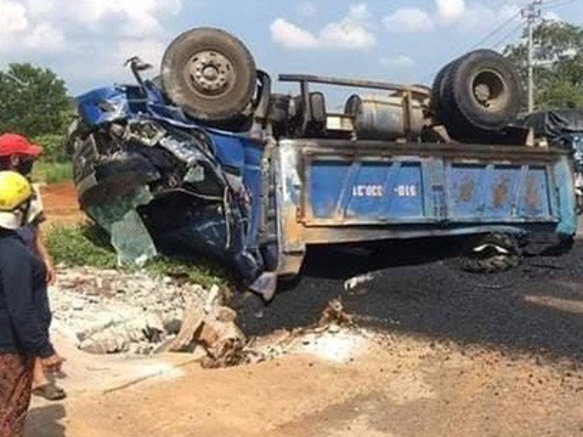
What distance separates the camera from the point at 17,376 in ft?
14.3

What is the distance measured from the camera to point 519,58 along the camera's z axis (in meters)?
56.0

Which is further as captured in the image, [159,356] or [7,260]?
[159,356]

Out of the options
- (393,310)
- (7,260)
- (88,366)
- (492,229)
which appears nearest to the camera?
(7,260)

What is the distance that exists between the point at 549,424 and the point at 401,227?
4146mm

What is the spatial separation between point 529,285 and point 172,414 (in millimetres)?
4514

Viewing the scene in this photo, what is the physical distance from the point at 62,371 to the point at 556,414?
3302mm

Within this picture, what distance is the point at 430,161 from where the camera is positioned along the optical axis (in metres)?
9.23

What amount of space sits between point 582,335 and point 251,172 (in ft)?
11.0

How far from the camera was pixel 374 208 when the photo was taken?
8824 millimetres

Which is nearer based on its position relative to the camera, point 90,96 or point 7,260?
point 7,260

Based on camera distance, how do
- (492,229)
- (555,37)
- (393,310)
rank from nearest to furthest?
(393,310)
(492,229)
(555,37)

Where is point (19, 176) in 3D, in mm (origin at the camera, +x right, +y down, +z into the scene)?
(-1286, -196, 4365)

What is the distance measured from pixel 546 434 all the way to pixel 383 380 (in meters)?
1.52

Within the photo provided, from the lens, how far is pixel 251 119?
929 cm

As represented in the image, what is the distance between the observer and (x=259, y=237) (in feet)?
27.2

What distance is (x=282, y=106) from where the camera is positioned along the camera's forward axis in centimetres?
948

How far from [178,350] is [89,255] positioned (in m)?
2.92

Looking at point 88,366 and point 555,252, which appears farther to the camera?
point 555,252

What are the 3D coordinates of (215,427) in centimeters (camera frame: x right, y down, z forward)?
(-44, 122, 528)

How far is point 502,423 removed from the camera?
5.16m

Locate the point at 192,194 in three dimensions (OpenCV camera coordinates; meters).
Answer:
(-0.95, -0.23, 8.80)

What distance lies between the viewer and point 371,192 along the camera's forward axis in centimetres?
880
